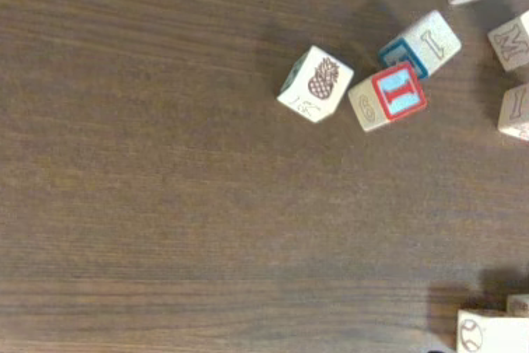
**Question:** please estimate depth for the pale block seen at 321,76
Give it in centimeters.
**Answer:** Depth: 27.2 centimeters.

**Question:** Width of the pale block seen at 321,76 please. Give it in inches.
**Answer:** Just about 1.4 inches.

